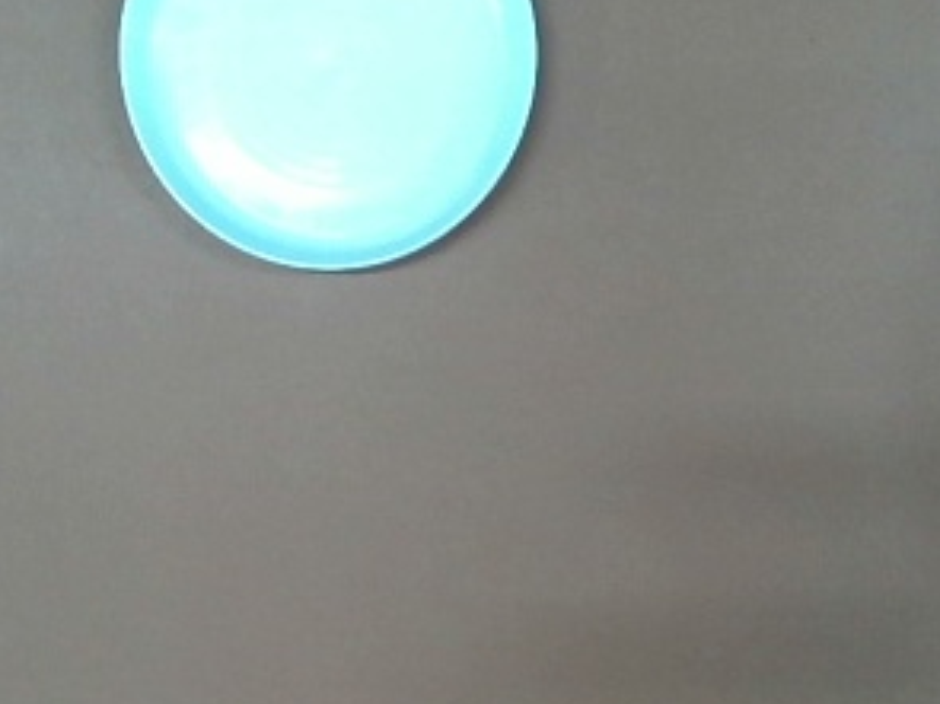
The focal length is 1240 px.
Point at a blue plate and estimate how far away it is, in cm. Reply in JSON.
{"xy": [329, 30], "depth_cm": 55.6}
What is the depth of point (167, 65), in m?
0.556
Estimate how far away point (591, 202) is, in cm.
57.2
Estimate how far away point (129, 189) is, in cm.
57.4
